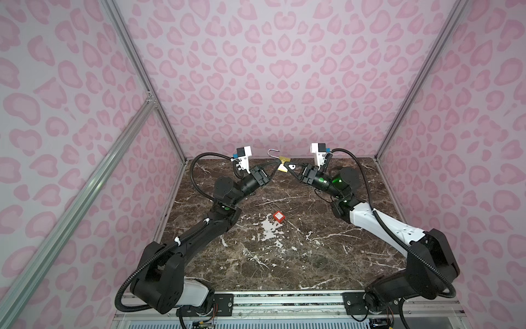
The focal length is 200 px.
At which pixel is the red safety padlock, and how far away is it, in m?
(278, 216), 0.960 m
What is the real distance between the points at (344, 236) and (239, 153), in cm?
60.7
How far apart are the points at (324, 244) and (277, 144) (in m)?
0.595
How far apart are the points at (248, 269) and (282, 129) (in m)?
0.715
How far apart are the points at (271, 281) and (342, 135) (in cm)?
83.6
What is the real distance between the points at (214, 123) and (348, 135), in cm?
73.9
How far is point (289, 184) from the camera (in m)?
1.107
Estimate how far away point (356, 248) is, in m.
0.885
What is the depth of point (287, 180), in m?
1.125
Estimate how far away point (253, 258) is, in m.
0.860
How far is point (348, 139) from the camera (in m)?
1.178
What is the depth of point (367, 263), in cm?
84.5
